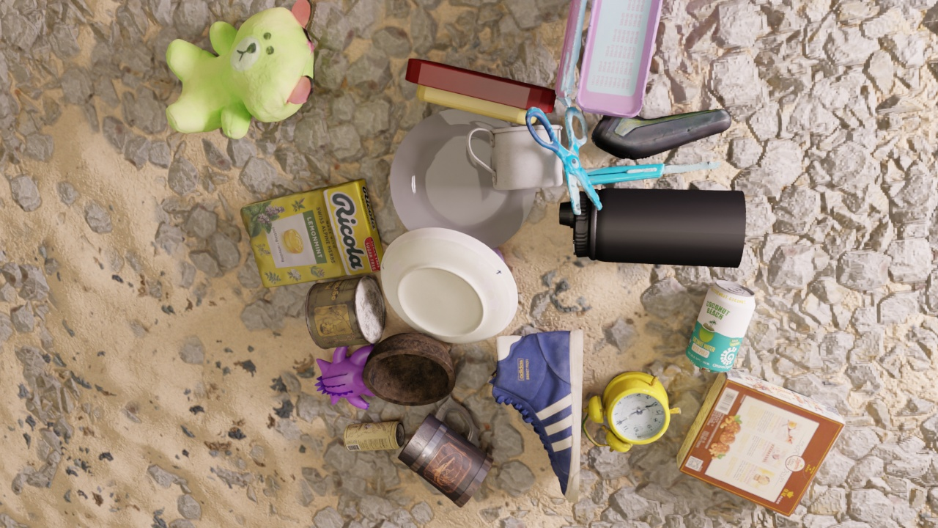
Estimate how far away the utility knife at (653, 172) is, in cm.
78.5
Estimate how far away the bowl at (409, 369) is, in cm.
89.4
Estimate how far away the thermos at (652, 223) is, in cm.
76.6
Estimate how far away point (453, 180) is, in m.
0.818
